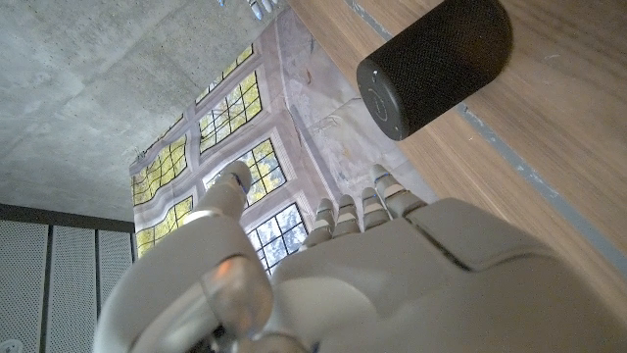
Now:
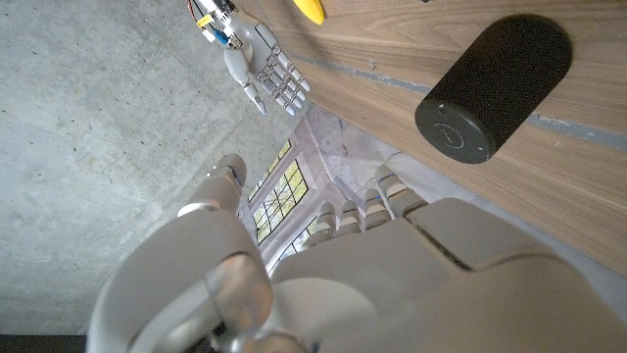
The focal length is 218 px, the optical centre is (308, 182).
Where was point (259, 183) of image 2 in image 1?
[210, 86]
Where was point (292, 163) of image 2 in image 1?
[250, 74]
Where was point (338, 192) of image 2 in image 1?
[291, 122]
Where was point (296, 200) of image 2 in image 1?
[247, 118]
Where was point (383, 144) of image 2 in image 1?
[347, 85]
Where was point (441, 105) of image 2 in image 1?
[375, 71]
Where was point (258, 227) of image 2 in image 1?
[202, 135]
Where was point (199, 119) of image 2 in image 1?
out of view
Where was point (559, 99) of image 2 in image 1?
[485, 99]
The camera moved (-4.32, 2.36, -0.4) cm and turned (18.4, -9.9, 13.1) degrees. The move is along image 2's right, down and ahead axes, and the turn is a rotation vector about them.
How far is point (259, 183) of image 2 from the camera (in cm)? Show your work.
Match in image 1: (210, 86)
Lens distortion: small, but non-square pixels can throw off triangulation
Estimated depth ≈ 100.9 cm
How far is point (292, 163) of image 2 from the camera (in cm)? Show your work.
Match in image 1: (250, 74)
Lens distortion: small, but non-square pixels can throw off triangulation
Estimated depth ≈ 90.6 cm
